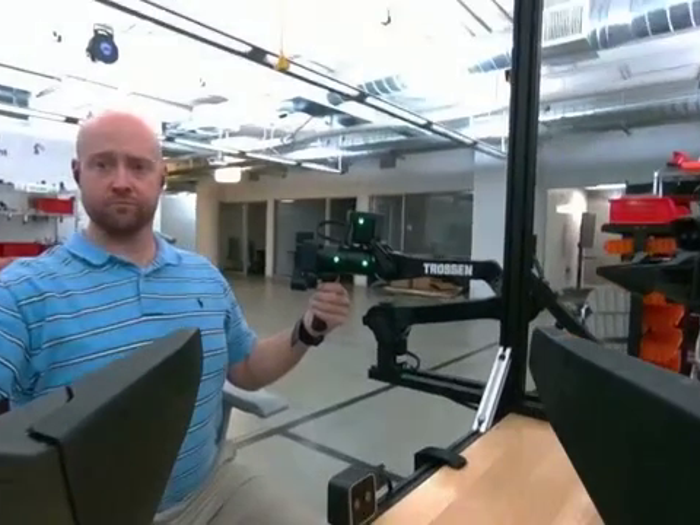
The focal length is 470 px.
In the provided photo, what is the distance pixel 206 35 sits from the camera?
142.06 inches

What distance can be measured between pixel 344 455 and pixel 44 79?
4.355 metres

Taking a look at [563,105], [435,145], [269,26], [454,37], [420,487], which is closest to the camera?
[420,487]

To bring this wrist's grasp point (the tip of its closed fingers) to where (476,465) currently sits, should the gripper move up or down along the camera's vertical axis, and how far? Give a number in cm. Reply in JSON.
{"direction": "down", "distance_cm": 23.6}

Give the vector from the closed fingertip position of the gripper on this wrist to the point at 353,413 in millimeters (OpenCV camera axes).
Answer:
(15, 907, 2793)

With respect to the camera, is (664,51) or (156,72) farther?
(156,72)

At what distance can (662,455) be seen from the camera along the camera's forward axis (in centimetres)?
7.3

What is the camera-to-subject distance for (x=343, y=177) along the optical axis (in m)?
5.494

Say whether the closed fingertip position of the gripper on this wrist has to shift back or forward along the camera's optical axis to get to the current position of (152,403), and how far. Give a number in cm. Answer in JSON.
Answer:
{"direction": "back", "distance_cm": 2.9}

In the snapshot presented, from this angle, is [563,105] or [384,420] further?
[563,105]

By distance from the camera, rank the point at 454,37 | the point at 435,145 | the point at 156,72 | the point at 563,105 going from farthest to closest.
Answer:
the point at 435,145, the point at 563,105, the point at 156,72, the point at 454,37

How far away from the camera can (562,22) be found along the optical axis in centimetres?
359.2

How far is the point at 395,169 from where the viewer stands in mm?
5499

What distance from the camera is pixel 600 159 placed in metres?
5.064

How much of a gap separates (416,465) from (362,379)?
3.017 m

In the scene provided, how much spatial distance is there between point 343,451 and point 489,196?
3915 millimetres

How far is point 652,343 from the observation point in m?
2.447

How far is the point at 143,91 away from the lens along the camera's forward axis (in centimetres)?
479.2

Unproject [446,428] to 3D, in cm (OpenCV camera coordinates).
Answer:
(54.7, 94.3, 272.4)

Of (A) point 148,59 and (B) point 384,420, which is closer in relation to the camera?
(B) point 384,420

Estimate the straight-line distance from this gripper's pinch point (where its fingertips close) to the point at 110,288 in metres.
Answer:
0.662

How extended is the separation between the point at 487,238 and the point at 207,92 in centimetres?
345.7

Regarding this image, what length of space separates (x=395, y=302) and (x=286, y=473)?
1.524m

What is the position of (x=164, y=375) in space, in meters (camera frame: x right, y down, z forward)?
(-0.034, 0.021, 0.084)

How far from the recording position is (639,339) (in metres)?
2.482

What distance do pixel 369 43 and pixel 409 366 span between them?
12.349ft

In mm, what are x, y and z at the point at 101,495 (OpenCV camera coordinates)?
(-36, 34, 66)
